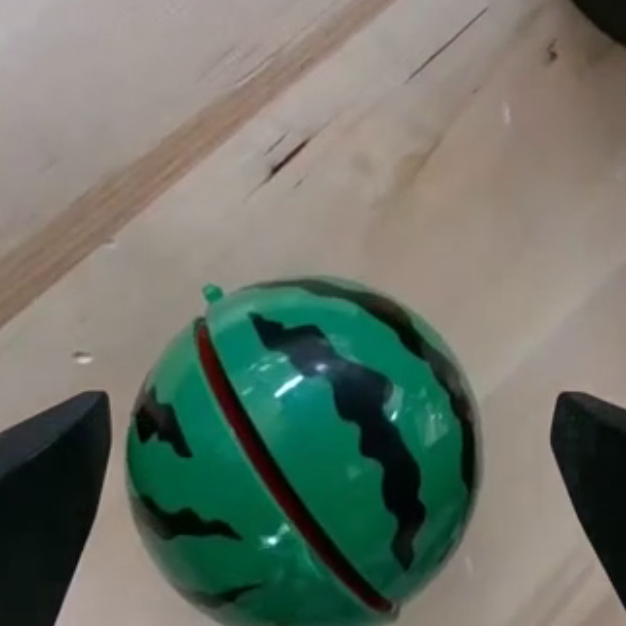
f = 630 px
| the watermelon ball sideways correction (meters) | left 0.008 |
